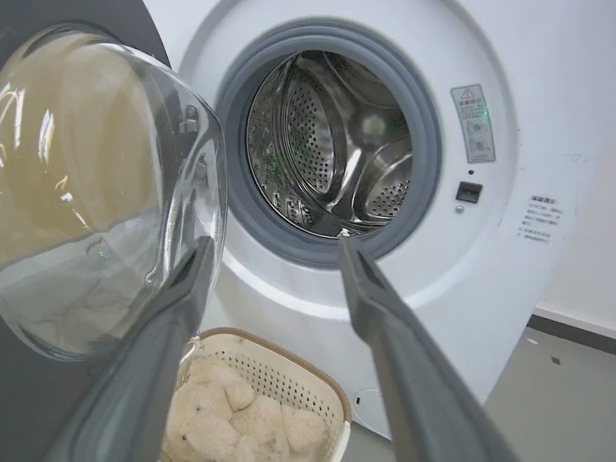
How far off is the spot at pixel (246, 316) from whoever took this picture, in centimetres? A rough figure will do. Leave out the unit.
60

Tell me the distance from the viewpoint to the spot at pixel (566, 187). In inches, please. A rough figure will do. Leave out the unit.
13

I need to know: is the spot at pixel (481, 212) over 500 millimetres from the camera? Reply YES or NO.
NO.

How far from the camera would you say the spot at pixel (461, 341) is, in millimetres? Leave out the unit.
429

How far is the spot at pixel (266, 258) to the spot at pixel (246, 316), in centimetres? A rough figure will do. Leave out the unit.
14

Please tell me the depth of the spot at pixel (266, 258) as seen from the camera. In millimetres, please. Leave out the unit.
545

